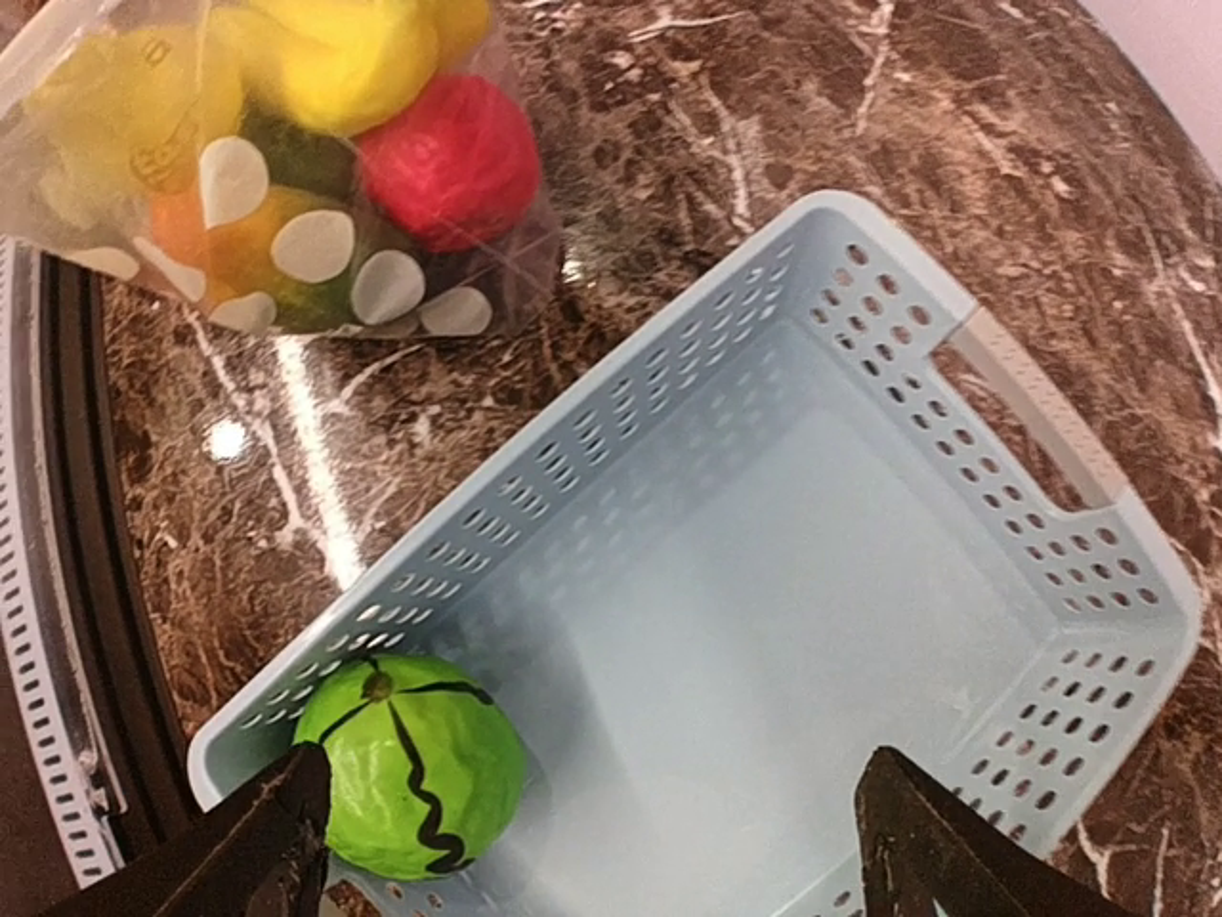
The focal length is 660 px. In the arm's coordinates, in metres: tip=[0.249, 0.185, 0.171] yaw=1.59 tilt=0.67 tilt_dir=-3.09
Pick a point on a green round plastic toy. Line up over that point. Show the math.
Green round plastic toy: at (426, 755)
Going straight down, the gripper lands at: (609, 681)
Gap right in the image: about -0.052 m
Gap up in the image: about -0.016 m
Image right, in the arm's axes = (cos(yaw), sin(yaw)) = (cos(1.59), sin(1.59)) = (-0.019, 1.000)
Image up, in the arm's axes = (-sin(yaw), cos(yaw)) = (-1.000, -0.019)
Move = gap right * image right + gap up * image up = -0.052 * (-0.019, 1.000) + (-0.016) * (-1.000, -0.019) = (0.017, -0.052) m
New position = tip + move = (0.249, 0.185) + (0.017, -0.052) = (0.266, 0.133) m
Distance to move = sqrt(0.017^2 + (-0.052)^2) = 0.055 m
Lined up already (within 0.02 m)? 0.055 >= 0.02, so no
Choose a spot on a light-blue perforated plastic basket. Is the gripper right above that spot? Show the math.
Light-blue perforated plastic basket: at (757, 562)
Going straight down, the gripper lands at: (609, 681)
Gap right in the image: about 0.059 m
Gap up in the image: about 0.045 m
Image right, in the arm's axes = (cos(yaw), sin(yaw)) = (cos(1.59), sin(1.59)) = (-0.019, 1.000)
Image up, in the arm's axes = (-sin(yaw), cos(yaw)) = (-1.000, -0.019)
Move = gap right * image right + gap up * image up = 0.059 * (-0.019, 1.000) + 0.045 * (-1.000, -0.019) = (-0.046, 0.058) m
New position = tip + move = (0.249, 0.185) + (-0.046, 0.058) = (0.203, 0.243) m
Distance to move = sqrt((-0.046)^2 + 0.058^2) = 0.074 m
Lined up (within 0.02 m)? 0.074 >= 0.02, so no
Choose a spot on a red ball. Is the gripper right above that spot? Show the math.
Red ball: at (451, 167)
Going straight down, the gripper lands at: (609, 681)
Gap right in the image: about -0.053 m
Gap up in the image: about 0.178 m
Image right, in the arm's axes = (cos(yaw), sin(yaw)) = (cos(1.59), sin(1.59)) = (-0.019, 1.000)
Image up, in the arm's axes = (-sin(yaw), cos(yaw)) = (-1.000, -0.019)
Move = gap right * image right + gap up * image up = -0.053 * (-0.019, 1.000) + 0.178 * (-1.000, -0.019) = (-0.177, -0.056) m
New position = tip + move = (0.249, 0.185) + (-0.177, -0.056) = (0.072, 0.129) m
Distance to move = sqrt((-0.177)^2 + (-0.056)^2) = 0.186 m
Lined up (within 0.02 m)? 0.186 >= 0.02, so no
